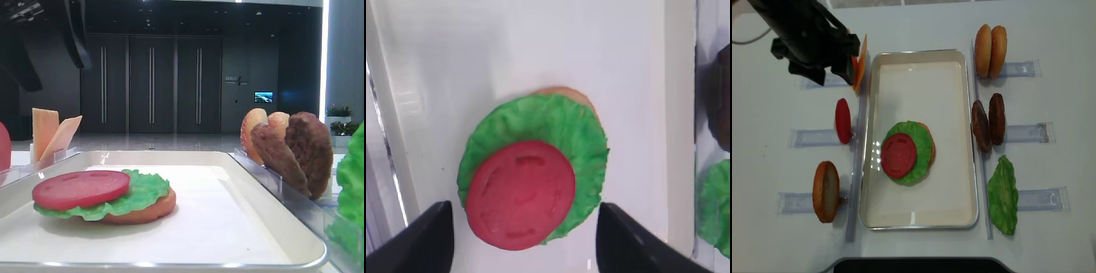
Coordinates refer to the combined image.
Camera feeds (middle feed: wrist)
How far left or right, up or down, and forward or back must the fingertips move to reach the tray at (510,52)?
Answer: left by 9 millimeters; up by 46 millimeters; forward by 132 millimeters
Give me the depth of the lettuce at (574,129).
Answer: 236 millimeters
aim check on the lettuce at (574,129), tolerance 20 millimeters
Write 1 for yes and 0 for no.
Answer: 0
